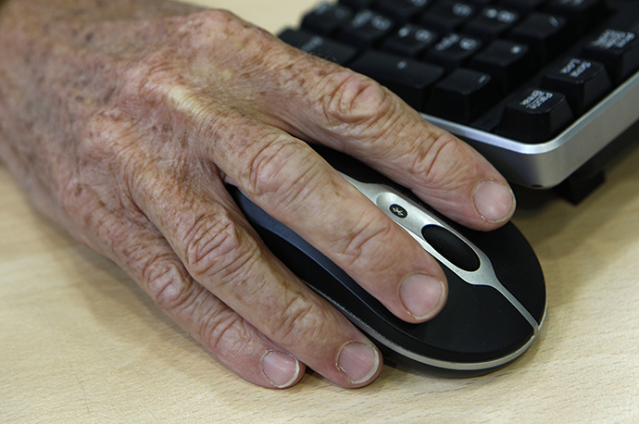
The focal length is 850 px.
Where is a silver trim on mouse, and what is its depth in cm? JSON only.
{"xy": [427, 218], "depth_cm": 25.1}
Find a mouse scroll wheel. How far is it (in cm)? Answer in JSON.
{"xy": [451, 247], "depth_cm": 24.7}
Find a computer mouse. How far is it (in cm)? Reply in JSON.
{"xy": [465, 260], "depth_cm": 24.5}
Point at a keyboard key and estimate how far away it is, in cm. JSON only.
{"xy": [400, 75], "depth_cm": 29.0}
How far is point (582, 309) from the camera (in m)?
0.252
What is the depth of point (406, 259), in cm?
23.2
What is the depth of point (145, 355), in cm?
25.6
